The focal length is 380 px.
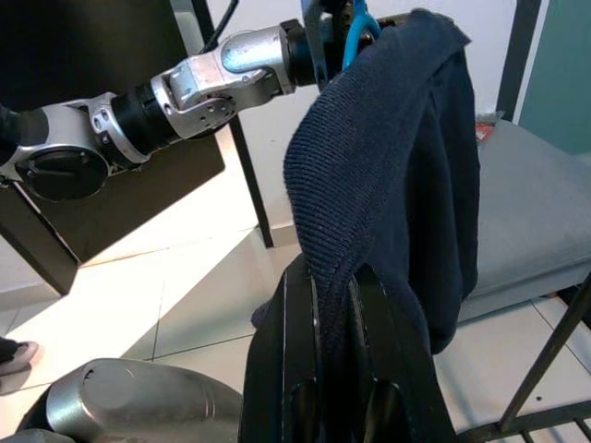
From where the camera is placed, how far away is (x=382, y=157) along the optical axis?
91mm

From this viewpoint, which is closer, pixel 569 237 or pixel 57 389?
pixel 57 389

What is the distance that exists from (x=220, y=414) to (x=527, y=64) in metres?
1.151

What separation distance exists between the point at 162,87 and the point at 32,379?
112.3 cm

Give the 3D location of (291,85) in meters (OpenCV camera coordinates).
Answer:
(-0.003, -0.109, 0.319)

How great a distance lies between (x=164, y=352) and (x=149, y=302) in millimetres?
204

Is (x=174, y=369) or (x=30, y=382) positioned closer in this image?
(x=174, y=369)

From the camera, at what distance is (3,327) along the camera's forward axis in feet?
3.941

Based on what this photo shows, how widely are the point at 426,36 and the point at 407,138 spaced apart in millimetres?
79

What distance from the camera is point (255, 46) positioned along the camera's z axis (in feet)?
1.000

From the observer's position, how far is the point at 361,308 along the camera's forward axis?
7.1 centimetres

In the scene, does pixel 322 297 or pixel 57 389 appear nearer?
pixel 322 297

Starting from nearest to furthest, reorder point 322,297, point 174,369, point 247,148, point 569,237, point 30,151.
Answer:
1. point 322,297
2. point 30,151
3. point 174,369
4. point 569,237
5. point 247,148

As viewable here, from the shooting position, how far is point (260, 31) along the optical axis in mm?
310

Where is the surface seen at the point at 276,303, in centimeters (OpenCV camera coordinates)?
(-0.4, 1.8, 7.3)

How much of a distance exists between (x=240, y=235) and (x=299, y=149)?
1.297 meters

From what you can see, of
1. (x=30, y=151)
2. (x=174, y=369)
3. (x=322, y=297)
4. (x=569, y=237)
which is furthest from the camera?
(x=569, y=237)

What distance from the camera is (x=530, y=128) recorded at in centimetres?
114.1

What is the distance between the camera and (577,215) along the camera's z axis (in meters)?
0.792

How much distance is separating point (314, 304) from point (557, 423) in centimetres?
95.8

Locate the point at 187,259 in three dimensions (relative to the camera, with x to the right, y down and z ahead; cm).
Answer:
(-37.6, 16.3, 130.8)

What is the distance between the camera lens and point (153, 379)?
38.2 cm

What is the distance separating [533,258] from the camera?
2.480ft
